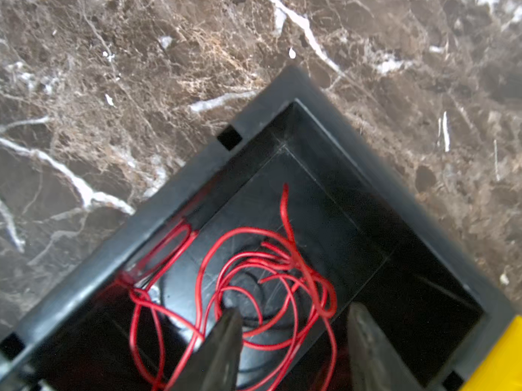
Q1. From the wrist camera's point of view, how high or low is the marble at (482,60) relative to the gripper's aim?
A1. up by 7.7 cm

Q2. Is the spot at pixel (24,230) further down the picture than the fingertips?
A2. no

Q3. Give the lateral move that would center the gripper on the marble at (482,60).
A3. right by 13.7 cm

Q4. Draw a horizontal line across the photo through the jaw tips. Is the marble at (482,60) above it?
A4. yes

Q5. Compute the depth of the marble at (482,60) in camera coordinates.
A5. about 18.3 cm

